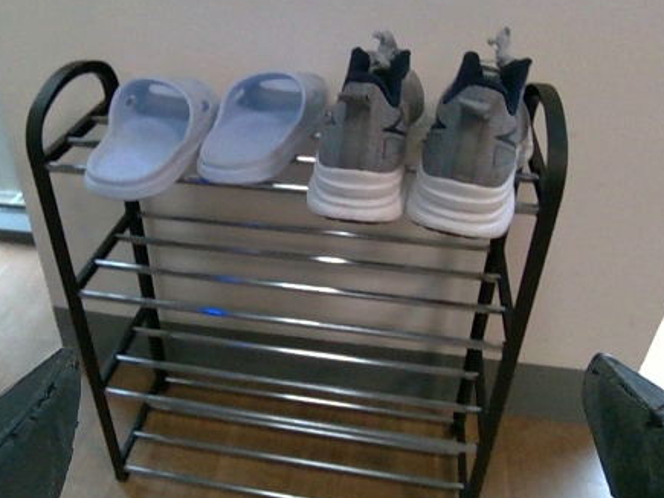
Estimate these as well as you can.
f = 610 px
Question: How wide is the grey sneaker at (359, 171), so I know how far to open the claw? No need to be exact.
Answer: That'd be about 6 cm.

Question: From the camera's point of view, is the grey sneaker at (359, 171) or the slipper at (162, 118) farther away?
Answer: Looks like the slipper.

Question: What is the direct line distance between the slipper at (162, 118) and the grey sneaker at (359, 171)? No need to be exact.
Answer: Just about 20 cm.

